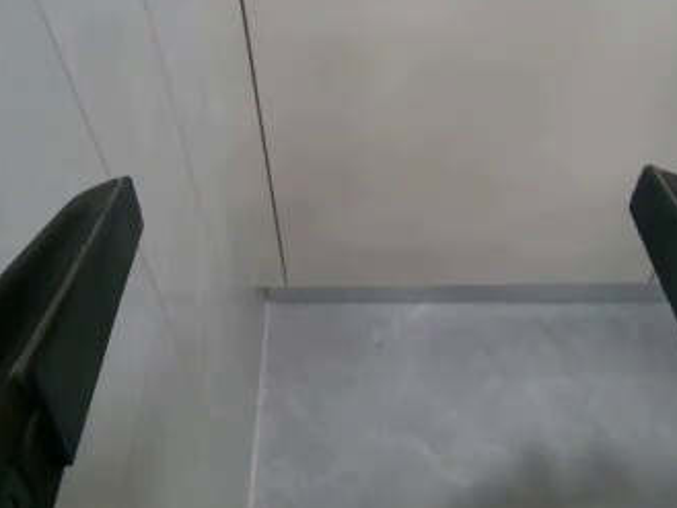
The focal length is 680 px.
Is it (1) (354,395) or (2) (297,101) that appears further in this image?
(1) (354,395)

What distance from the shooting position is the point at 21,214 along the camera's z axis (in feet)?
0.740

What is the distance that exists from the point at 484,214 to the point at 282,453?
1.093ft

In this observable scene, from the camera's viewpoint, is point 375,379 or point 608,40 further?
point 375,379

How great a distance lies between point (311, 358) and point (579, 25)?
479 mm

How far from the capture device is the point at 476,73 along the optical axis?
1.646ft

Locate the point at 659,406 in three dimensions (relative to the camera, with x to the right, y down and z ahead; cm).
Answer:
(36.1, 17.0, 75.7)

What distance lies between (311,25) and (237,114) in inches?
3.96

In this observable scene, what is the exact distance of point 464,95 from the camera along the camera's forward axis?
0.520 meters

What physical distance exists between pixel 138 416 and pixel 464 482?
453mm

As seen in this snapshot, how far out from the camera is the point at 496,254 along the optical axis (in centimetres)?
69.3

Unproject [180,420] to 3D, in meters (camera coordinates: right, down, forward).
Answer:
(-0.100, 0.106, 0.433)

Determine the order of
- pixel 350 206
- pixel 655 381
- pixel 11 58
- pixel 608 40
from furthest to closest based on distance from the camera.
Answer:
pixel 655 381 > pixel 350 206 > pixel 608 40 > pixel 11 58

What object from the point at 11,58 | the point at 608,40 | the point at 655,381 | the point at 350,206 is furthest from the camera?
the point at 655,381

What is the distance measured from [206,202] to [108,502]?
0.222 metres

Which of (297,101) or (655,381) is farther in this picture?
(655,381)

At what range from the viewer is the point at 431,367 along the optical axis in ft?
2.594

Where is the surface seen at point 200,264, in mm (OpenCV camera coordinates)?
(-95, 7, 469)

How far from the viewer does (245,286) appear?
0.654 m

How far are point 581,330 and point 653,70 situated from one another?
39.2cm

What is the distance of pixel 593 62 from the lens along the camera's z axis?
1.631 feet

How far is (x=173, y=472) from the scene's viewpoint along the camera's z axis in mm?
425

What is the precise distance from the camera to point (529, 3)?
0.455m
